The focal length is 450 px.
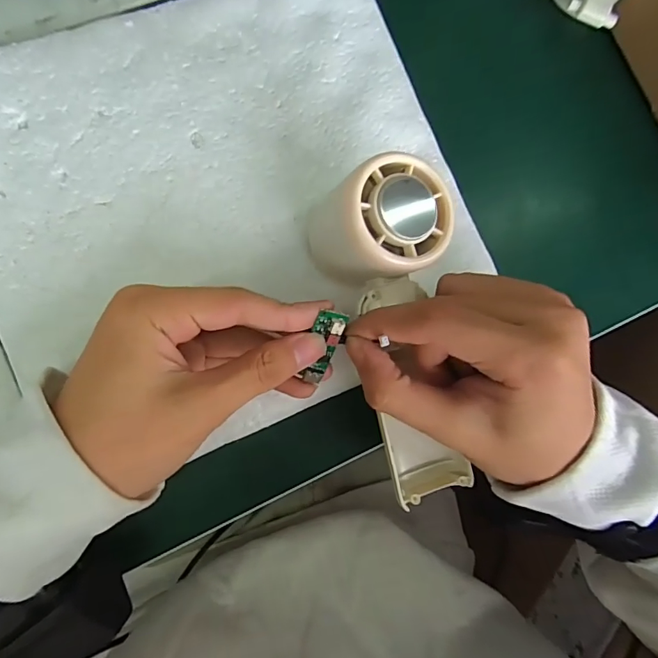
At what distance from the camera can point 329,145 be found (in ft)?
0.86

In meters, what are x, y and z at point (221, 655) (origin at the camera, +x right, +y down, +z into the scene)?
(-0.060, 0.175, 0.251)

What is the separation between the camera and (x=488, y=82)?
0.39 meters

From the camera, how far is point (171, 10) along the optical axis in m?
0.25

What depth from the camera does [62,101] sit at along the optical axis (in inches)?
9.04

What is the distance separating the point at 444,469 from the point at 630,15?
302 millimetres

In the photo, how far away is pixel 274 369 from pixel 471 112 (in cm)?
33.1

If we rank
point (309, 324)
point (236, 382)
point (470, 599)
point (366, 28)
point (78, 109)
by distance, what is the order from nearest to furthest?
point (236, 382)
point (309, 324)
point (78, 109)
point (366, 28)
point (470, 599)

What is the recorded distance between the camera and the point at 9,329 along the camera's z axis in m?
0.22

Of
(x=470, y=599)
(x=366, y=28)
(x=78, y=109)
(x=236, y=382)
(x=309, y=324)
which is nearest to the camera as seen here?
(x=236, y=382)

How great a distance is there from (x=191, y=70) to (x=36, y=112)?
0.09 metres

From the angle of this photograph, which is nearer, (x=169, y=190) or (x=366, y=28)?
(x=169, y=190)

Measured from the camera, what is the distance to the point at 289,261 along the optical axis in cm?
25.3

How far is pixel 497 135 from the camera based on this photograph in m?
0.39

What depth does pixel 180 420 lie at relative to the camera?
0.17 meters

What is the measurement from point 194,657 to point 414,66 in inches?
19.26

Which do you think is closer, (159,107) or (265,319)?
(265,319)

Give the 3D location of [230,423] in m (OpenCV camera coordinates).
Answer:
(-0.054, 0.050, 0.243)

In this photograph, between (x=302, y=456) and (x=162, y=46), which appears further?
(x=302, y=456)

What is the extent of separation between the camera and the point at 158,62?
242 millimetres

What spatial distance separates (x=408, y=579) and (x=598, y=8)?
1.274 feet

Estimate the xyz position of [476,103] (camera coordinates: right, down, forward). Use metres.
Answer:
(0.128, -0.199, 0.400)

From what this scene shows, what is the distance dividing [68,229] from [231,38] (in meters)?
0.15
